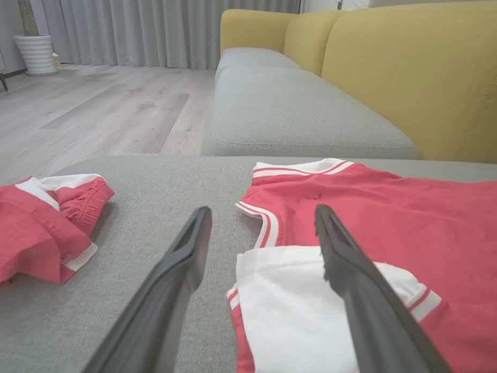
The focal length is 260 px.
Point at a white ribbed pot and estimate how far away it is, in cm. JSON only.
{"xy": [33, 44], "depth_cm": 247.8}
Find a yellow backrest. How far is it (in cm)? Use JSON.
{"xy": [474, 71], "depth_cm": 57.4}
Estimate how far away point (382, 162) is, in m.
0.469
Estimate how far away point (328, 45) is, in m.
1.447
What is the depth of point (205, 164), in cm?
42.1
